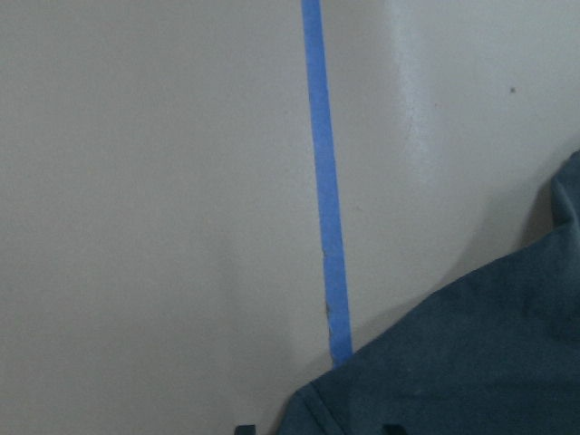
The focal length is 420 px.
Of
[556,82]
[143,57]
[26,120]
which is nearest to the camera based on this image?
[26,120]

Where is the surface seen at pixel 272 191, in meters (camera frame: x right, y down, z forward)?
(-0.008, -0.013, 0.190)

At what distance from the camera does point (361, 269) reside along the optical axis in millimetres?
190

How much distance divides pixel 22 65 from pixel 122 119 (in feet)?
0.154

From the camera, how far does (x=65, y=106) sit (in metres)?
0.177

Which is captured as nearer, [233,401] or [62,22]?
[233,401]

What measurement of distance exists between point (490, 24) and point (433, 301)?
0.178 metres

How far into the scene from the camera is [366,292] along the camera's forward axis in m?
0.188

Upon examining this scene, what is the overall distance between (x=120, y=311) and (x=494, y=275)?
0.167 meters

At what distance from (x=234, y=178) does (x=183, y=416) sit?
9.8 centimetres

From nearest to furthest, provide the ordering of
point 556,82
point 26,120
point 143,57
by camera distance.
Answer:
point 26,120, point 143,57, point 556,82

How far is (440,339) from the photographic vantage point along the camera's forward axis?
0.187 metres

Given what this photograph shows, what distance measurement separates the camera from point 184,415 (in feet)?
0.512

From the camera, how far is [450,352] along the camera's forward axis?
18.6cm

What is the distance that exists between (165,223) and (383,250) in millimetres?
98

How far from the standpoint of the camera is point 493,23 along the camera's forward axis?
257 millimetres

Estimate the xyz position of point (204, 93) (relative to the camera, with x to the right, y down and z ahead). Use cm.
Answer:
(-4.0, -5.8, 19.5)

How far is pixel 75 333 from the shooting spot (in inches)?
6.09

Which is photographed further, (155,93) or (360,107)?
(360,107)

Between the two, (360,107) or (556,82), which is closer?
(360,107)

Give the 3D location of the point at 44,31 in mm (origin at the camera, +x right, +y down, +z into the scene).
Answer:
(-108, -83, 184)

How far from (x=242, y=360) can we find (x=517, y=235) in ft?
0.503

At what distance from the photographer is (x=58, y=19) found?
7.37 inches
